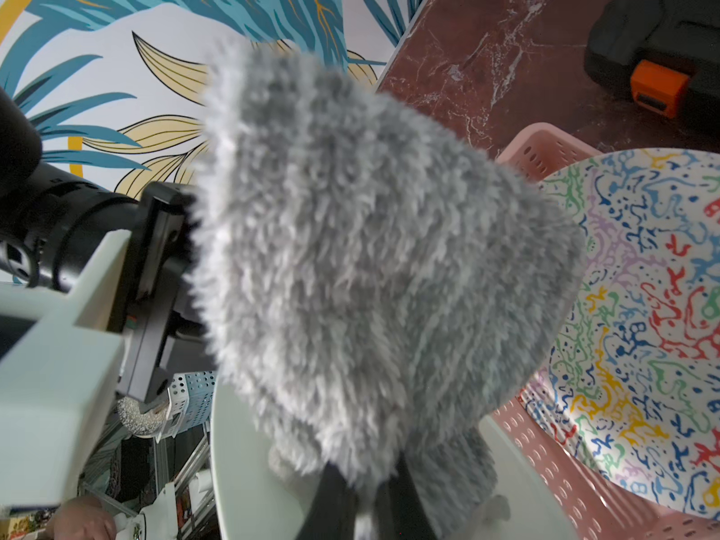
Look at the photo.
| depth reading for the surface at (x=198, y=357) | 6in |
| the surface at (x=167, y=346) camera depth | 6in |
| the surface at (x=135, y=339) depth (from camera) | 6in |
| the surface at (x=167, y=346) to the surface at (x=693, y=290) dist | 13in |
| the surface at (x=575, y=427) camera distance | 11in |
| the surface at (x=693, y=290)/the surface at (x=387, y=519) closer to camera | The surface at (x=387, y=519) |
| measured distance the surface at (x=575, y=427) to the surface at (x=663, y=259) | 6in |
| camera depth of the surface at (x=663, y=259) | 8in |
